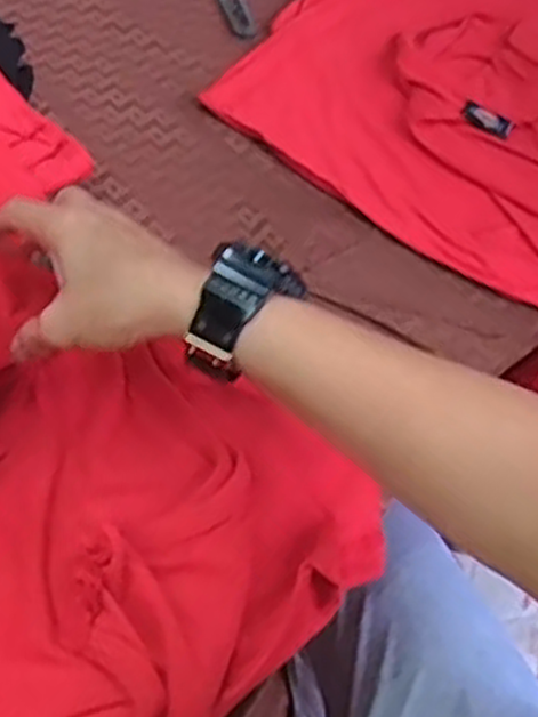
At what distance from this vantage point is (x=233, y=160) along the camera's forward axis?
0.675 metres

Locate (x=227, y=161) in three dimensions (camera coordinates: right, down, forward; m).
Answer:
(-0.031, -0.150, 0.673)

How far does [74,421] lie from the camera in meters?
0.516

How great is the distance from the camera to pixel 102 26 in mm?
746

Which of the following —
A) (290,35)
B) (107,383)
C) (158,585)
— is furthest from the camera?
(290,35)

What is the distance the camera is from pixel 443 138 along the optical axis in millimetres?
702

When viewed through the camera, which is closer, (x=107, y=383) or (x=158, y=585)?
(x=158, y=585)

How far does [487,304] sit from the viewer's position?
63.2 centimetres

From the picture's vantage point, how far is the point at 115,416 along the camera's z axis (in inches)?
20.42

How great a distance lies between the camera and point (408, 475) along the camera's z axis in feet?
1.320

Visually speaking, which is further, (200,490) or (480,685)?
(480,685)

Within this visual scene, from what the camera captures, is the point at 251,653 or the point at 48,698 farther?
the point at 251,653

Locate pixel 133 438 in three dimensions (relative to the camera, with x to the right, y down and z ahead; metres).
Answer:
(-0.077, 0.045, 0.508)

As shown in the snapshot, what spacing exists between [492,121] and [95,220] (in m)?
0.398

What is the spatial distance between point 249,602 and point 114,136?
37.7cm

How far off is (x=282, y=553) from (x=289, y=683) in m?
0.381

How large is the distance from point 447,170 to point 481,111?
0.071 meters

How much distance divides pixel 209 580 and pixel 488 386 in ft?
0.557

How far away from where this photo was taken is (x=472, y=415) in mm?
391

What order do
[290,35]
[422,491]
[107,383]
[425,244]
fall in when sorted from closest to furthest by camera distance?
[422,491], [107,383], [425,244], [290,35]

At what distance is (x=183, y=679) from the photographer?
0.442 metres

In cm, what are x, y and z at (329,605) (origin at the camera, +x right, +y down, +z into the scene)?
(3.2, 13.3, 50.2)

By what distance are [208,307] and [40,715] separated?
0.203 m
